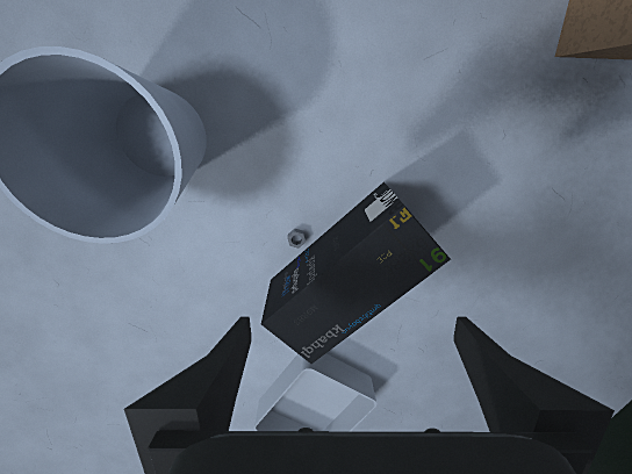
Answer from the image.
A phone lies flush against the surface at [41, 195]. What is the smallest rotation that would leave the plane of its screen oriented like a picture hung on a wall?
9°
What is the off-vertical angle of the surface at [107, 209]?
9°
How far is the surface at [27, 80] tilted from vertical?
9°
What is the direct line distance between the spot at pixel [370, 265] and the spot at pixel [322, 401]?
19.6 centimeters
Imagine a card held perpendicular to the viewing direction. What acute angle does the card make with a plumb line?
67°
